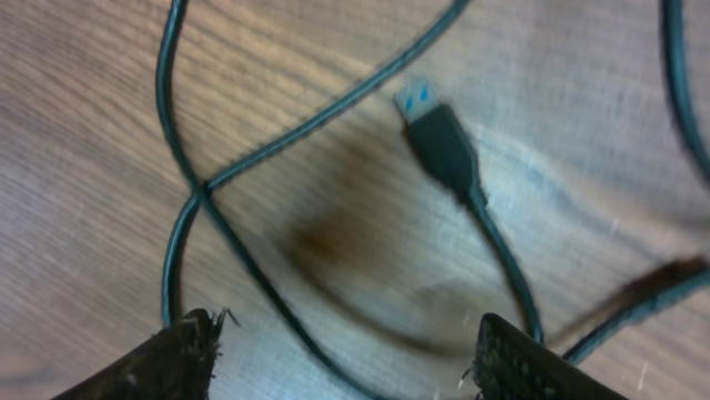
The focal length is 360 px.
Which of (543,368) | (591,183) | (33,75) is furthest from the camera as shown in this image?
(33,75)

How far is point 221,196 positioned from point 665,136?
15.8 centimetres

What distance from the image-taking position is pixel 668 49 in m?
0.121

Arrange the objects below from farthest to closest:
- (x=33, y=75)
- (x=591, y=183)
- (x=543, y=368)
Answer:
(x=33, y=75), (x=591, y=183), (x=543, y=368)

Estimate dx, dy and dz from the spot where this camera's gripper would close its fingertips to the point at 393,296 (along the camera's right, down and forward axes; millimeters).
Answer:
(15, 1, 35)

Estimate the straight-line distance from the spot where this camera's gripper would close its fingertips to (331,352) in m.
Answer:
0.044

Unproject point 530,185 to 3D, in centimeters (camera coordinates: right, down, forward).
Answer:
(6.3, -0.5, 12.6)

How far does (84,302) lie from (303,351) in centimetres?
9.0

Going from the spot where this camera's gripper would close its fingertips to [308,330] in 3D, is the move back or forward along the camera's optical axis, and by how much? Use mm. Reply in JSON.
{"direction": "forward", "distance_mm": 39}

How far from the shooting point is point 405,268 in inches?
5.11

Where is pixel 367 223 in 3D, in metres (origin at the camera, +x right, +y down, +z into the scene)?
(0.006, 0.009, 0.131)

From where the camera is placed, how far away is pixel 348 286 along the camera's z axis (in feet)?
0.433

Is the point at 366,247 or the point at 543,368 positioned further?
the point at 366,247

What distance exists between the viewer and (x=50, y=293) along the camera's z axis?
0.144 m

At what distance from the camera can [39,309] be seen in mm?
144

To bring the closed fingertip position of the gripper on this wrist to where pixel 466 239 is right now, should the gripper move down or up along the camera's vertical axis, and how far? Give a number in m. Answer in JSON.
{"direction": "up", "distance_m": 0.020}

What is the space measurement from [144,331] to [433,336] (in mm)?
111

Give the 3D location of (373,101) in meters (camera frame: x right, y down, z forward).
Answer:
(0.008, -0.035, 0.131)

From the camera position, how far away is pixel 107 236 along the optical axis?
142mm

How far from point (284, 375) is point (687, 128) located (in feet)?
0.543

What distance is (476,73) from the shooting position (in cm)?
12.8

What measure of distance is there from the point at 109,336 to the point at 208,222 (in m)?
0.061

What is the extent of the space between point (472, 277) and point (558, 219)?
36 millimetres

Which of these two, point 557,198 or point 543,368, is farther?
point 557,198

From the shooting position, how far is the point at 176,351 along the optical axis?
7.4cm

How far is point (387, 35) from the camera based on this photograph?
0.429 ft
